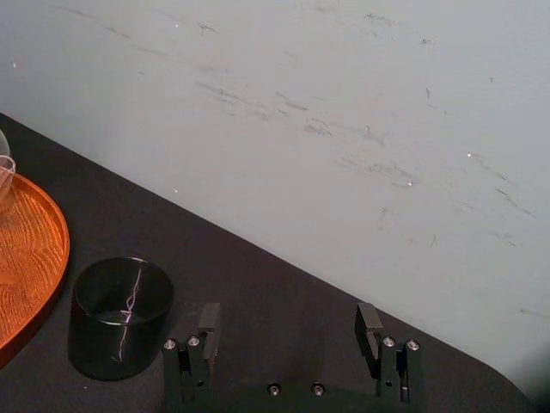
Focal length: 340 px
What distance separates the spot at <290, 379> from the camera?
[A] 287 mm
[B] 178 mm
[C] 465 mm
[A]
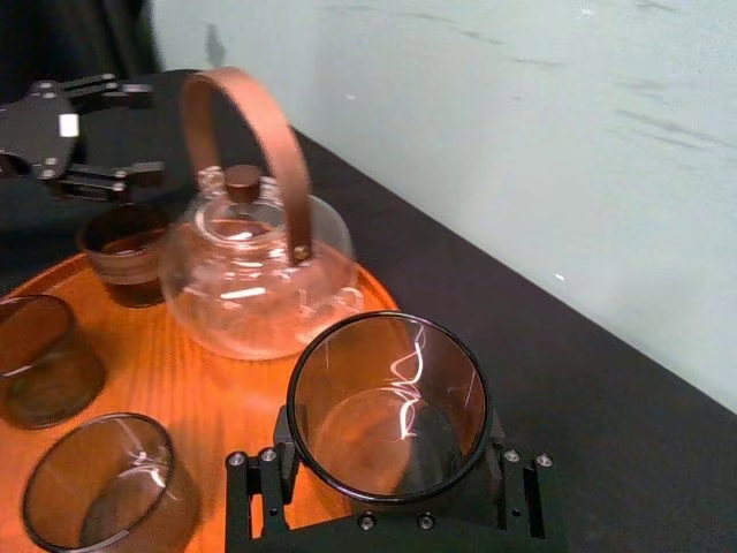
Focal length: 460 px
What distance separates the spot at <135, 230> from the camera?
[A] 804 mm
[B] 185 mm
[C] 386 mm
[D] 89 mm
[C]
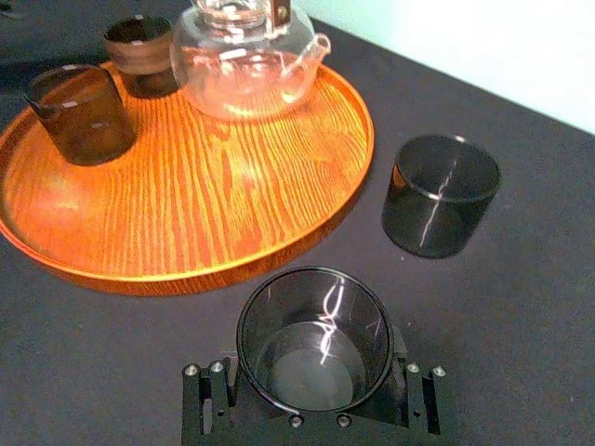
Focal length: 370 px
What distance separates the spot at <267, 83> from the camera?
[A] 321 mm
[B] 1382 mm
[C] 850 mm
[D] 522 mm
[A]
